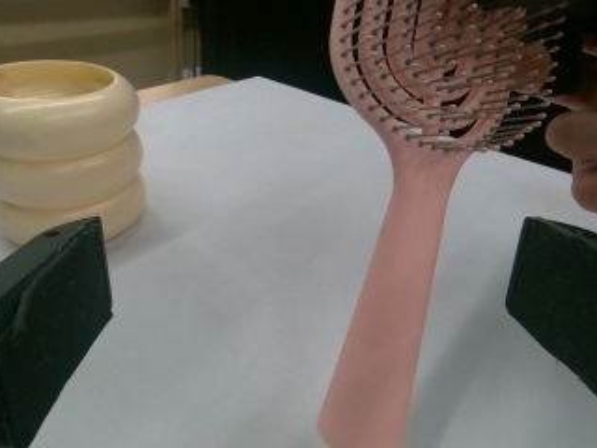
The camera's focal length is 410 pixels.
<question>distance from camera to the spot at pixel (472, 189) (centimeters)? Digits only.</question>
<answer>40.3</answer>
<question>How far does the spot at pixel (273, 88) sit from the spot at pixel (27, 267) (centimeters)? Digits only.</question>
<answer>56.4</answer>
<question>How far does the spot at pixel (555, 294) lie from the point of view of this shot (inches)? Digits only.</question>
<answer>3.4</answer>
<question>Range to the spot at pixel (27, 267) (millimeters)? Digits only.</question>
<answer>64</answer>
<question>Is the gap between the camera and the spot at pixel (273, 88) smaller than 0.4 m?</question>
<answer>No</answer>
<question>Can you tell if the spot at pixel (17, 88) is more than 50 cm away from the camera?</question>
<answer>No</answer>
